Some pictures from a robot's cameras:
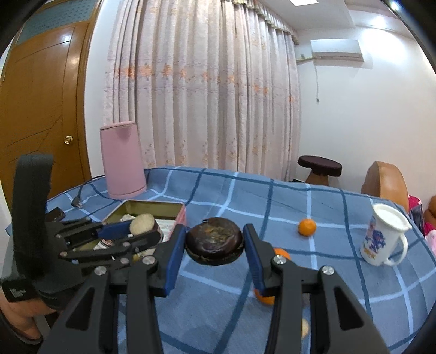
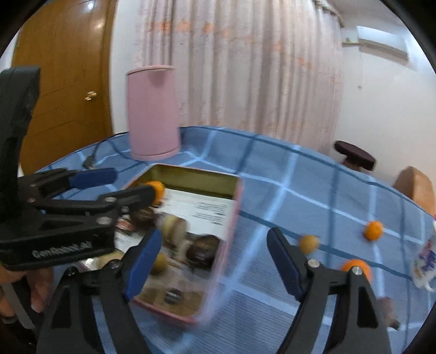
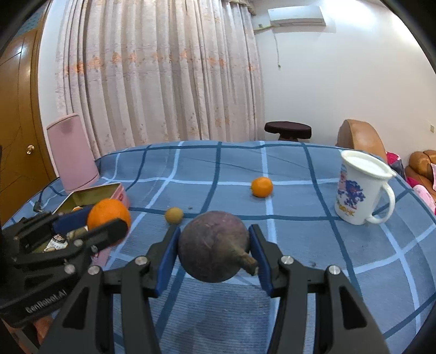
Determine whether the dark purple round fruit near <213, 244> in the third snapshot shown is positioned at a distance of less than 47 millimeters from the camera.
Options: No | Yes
No
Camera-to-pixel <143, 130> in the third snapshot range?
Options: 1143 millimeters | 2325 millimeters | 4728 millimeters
1143 millimeters
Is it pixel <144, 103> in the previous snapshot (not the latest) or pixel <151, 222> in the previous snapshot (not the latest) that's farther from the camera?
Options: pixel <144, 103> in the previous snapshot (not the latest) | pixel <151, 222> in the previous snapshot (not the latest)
pixel <144, 103> in the previous snapshot (not the latest)
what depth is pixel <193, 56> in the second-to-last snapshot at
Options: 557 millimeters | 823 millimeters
823 millimeters
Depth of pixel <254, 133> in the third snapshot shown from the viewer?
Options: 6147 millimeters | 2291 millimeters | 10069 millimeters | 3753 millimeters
2291 millimeters
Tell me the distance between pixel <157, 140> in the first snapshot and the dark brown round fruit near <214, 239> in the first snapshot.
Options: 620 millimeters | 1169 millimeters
1169 millimeters
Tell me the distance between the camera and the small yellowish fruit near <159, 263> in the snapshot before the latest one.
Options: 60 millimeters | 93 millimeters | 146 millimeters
146 millimeters
